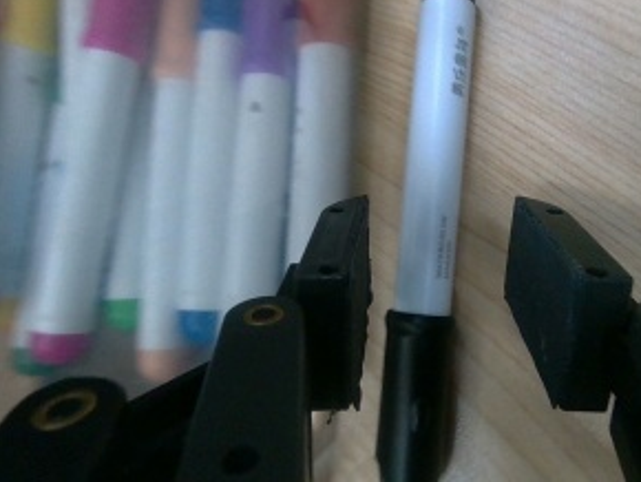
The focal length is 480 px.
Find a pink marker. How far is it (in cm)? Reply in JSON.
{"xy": [71, 248], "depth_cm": 13.7}
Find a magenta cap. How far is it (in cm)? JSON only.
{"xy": [124, 5], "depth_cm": 14.0}
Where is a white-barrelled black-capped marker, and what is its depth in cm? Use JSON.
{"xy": [414, 432], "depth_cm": 11.1}
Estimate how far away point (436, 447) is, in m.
0.113
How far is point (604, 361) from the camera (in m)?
0.073
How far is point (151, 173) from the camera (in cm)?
14.1
